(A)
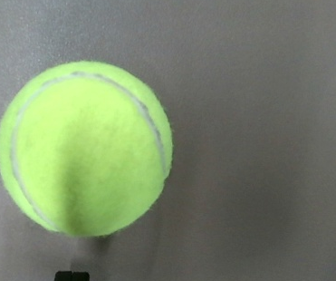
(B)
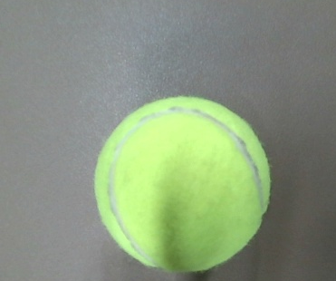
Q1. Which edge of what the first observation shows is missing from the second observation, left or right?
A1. right

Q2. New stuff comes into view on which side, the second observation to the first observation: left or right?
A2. right

